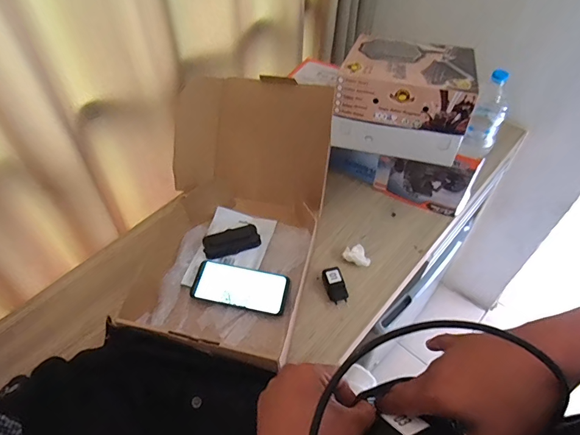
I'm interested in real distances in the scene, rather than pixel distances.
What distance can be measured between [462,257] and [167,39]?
109.6 centimetres

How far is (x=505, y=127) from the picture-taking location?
0.998 meters

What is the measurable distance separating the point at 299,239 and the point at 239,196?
16.4 cm

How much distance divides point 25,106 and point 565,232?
206.9 centimetres

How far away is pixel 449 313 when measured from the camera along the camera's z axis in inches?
55.50

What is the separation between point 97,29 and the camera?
0.617 m

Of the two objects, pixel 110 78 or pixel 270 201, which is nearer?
pixel 110 78

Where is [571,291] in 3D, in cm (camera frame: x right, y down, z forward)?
(139.5, 36.7, 192.3)

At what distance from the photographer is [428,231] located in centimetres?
79.0

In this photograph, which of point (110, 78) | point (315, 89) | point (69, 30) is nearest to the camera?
point (69, 30)

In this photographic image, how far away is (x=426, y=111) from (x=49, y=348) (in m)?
0.727

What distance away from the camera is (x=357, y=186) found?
84.1 cm

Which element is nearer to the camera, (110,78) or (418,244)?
(110,78)

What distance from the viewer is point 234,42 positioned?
829mm

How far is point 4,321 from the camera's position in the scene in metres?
0.710

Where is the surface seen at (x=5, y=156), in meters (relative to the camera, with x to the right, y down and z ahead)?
(-0.457, -0.097, 0.622)

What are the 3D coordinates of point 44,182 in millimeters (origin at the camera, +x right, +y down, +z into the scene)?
(-419, -60, 662)

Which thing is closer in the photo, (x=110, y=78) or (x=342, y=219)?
(x=110, y=78)

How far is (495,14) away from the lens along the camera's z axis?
75.3 cm

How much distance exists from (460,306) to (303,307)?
3.117 feet

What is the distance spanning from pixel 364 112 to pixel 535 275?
5.911 feet

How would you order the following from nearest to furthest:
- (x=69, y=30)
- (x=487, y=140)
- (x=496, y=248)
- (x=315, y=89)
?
(x=69, y=30)
(x=315, y=89)
(x=487, y=140)
(x=496, y=248)

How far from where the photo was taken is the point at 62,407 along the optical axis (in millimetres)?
523
